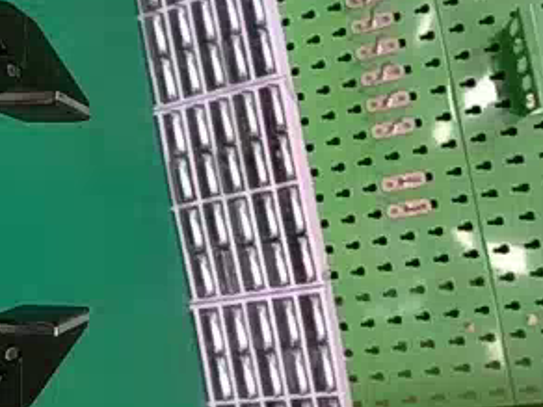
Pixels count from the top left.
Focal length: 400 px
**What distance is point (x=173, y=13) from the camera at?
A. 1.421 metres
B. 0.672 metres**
B. 0.672 metres

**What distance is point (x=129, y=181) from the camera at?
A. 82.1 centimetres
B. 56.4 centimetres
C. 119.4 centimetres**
B. 56.4 centimetres

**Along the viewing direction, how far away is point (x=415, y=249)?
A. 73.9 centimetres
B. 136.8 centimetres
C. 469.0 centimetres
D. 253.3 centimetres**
A. 73.9 centimetres

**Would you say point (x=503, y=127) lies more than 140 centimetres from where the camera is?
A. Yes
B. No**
B. No

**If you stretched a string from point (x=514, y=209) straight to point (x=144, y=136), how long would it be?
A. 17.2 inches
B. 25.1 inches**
B. 25.1 inches

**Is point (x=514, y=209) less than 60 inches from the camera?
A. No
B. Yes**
B. Yes

